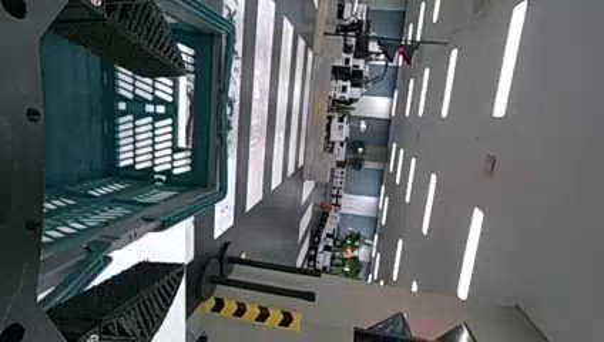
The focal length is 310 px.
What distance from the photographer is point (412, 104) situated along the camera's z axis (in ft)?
31.97

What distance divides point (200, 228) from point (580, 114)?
9.901ft

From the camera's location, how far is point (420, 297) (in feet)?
9.34

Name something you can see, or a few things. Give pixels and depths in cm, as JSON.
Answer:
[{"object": "crate", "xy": [214, 141], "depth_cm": 35.5}]

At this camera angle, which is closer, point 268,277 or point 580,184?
point 580,184

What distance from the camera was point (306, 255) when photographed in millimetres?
9202

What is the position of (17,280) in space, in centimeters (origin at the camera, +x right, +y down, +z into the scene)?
(-11.5, 4.5, 12.5)

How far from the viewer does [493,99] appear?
393.2 centimetres

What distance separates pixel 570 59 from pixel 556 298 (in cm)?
193.7

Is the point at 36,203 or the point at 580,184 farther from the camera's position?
the point at 580,184

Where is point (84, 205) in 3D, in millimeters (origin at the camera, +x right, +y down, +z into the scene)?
(-198, 33, 279)

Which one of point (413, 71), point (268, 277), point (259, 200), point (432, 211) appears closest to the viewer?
point (268, 277)

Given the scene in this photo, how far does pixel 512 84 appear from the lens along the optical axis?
3.46 meters

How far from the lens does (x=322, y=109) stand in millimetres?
7465

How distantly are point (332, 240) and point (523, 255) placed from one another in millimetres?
7840

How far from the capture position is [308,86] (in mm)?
5991

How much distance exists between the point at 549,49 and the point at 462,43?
2.96 meters

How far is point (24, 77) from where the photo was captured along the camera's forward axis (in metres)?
0.12
